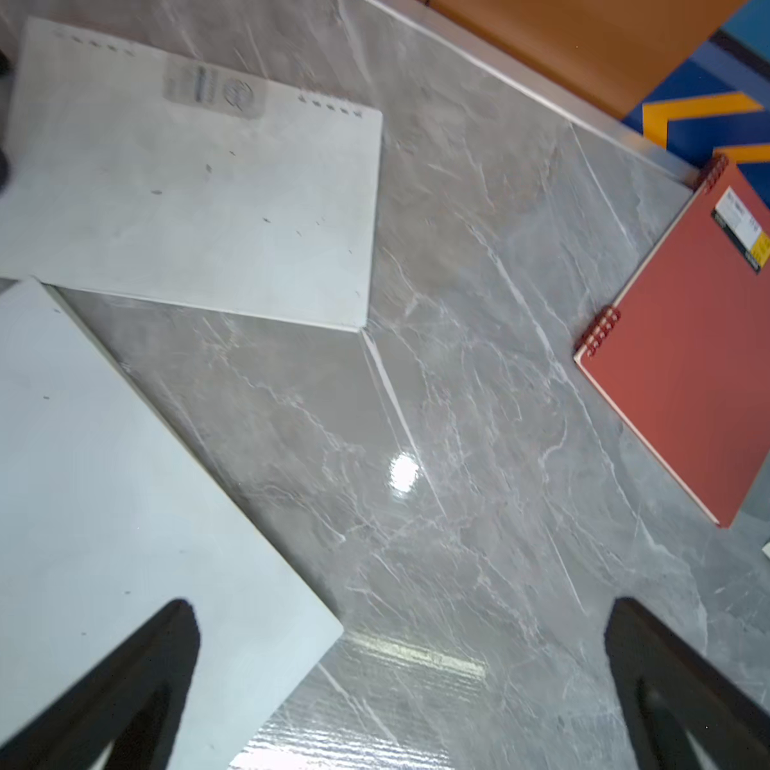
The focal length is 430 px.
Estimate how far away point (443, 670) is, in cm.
27.9
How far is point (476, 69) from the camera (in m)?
0.346
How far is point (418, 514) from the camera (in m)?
0.288
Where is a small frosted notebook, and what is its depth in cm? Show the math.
Pixel: (190, 187)
Opposite edges: (171, 304), (210, 64)
Span in pixels = √((210 - 171)² + (304 - 64)²) = 243 px
Actual span ≈ 15.6 cm
Distance from the camera = focal length × actual span / span in pixels = 430 × 15.6 / 243 = 27.6 cm
